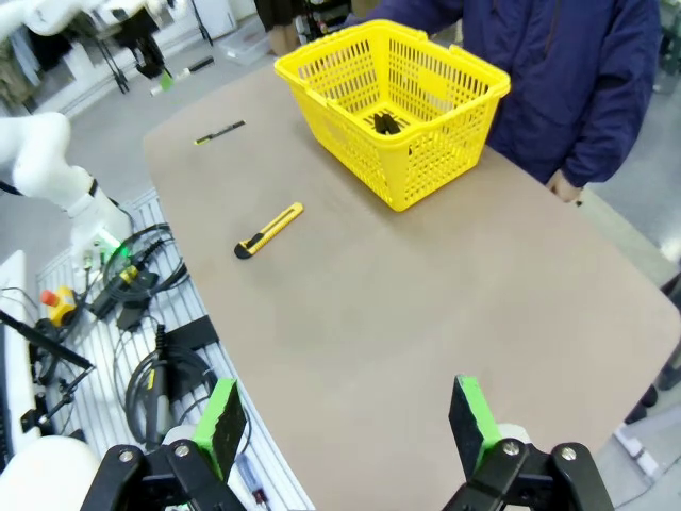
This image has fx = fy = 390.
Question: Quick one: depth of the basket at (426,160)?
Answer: about 53.2 centimetres

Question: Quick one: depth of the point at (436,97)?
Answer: about 64.3 centimetres

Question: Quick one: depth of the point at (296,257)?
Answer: about 65.3 centimetres

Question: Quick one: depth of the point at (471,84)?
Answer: about 55.4 centimetres

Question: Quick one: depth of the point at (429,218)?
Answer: about 61.0 centimetres

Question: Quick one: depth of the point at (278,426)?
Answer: about 50.7 centimetres

